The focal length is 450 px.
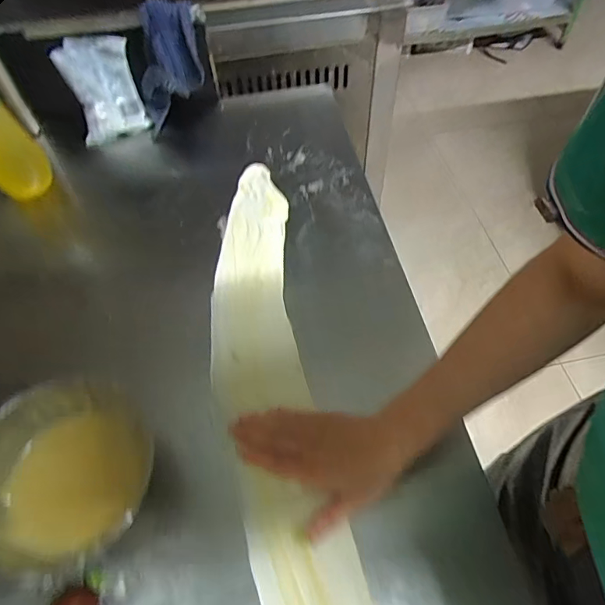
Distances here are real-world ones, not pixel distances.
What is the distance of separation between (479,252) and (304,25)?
995mm

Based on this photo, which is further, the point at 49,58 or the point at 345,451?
the point at 49,58

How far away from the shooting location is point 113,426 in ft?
1.48

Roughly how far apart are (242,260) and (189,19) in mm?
414

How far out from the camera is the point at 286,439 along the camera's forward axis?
0.45m

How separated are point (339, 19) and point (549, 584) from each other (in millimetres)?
949

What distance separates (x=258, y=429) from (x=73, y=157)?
60.1 centimetres

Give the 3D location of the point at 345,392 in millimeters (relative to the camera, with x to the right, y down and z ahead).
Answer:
(72, 149, 746)

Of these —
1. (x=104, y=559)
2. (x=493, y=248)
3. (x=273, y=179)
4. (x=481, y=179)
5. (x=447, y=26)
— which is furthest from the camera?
(x=447, y=26)

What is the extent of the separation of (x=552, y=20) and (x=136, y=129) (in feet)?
7.81

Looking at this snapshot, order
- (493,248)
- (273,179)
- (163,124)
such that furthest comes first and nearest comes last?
(493,248), (163,124), (273,179)

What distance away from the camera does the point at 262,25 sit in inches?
32.32

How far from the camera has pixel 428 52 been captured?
7.759ft

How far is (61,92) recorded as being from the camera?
2.341 feet

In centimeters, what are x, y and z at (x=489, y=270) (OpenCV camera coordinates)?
(62.5, -10.6, 150.5)

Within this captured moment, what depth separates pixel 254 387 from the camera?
0.50 m

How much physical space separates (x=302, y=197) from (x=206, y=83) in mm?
303

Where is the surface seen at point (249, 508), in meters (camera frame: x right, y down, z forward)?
(-0.051, 0.199, 0.433)

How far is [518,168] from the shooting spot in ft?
6.06

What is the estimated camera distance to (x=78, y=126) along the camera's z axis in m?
0.74

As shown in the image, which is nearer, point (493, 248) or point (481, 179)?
point (493, 248)

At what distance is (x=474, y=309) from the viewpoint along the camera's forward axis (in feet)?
4.81
